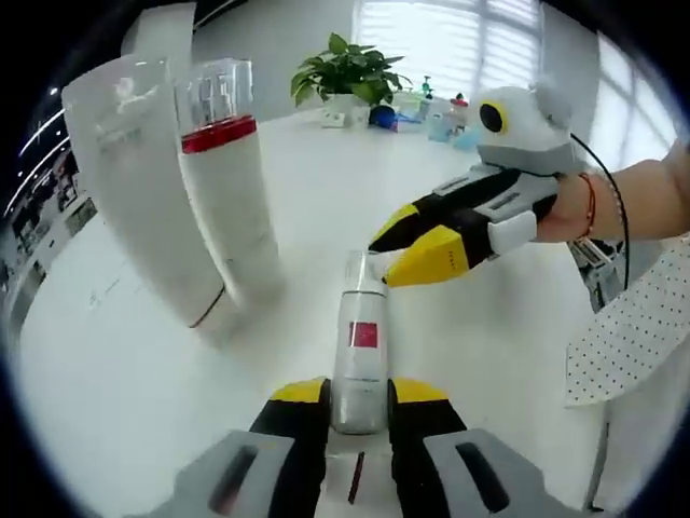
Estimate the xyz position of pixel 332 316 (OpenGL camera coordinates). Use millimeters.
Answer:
(-16, -31, -158)

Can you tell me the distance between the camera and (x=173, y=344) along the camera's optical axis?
0.422 feet

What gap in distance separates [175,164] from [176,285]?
0.208ft

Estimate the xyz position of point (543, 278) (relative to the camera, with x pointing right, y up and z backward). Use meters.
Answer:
(0.210, -0.007, -0.190)

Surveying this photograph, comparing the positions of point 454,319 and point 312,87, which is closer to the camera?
point 454,319

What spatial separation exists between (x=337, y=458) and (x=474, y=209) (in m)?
0.153

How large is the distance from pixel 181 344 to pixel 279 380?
8.7cm

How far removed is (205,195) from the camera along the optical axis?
3.84 inches

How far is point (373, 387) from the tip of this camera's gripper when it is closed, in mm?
31

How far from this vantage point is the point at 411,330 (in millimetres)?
151

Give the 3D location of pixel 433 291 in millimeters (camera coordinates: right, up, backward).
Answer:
(63, -15, -176)

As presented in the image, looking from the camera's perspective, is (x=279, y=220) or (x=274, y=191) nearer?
(x=279, y=220)

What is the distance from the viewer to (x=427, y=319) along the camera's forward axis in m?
0.157

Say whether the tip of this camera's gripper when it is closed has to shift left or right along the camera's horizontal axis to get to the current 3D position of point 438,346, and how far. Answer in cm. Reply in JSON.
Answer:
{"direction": "right", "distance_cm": 5.9}

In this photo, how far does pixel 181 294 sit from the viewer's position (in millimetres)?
100

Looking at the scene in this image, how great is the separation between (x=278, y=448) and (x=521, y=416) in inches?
5.92

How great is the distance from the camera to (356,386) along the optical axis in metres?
0.094

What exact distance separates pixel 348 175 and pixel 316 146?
0.206 m

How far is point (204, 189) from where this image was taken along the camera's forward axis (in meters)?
0.095

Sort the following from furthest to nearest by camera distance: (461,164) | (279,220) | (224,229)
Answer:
(461,164)
(279,220)
(224,229)

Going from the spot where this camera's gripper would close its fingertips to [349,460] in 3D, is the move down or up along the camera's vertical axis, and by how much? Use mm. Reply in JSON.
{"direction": "down", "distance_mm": 49}

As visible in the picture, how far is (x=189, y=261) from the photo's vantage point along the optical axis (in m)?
0.100

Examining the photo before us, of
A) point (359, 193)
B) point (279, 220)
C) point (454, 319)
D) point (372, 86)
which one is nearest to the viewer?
point (454, 319)

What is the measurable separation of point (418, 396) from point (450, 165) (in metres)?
0.462

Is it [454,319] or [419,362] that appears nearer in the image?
[419,362]

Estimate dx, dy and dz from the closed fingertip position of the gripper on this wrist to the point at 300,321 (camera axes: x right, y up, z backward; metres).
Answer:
(-0.036, 0.017, -0.029)

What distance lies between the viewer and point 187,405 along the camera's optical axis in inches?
3.94
